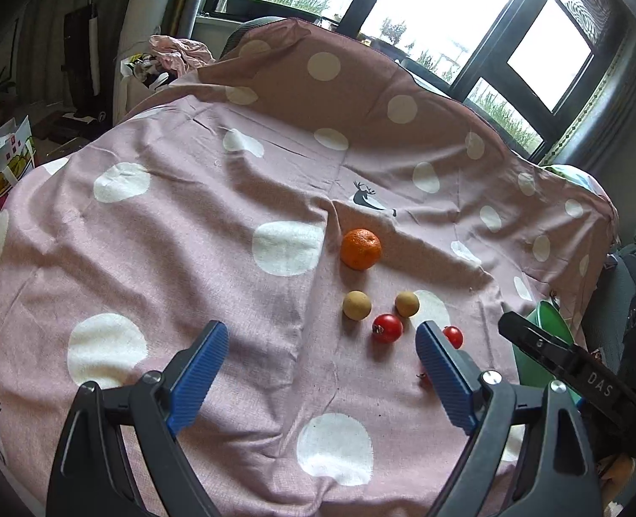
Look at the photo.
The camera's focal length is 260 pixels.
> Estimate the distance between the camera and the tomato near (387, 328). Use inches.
Around 8.7in
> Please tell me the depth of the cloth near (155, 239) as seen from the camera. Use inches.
Around 7.6in
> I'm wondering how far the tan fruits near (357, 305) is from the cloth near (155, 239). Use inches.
Around 7.5in
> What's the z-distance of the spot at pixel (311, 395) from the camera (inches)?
Around 7.0in
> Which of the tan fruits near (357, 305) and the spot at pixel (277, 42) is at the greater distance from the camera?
The spot at pixel (277, 42)
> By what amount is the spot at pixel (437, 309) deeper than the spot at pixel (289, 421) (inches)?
Around 5.7in
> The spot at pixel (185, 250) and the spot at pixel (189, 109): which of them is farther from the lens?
The spot at pixel (189, 109)
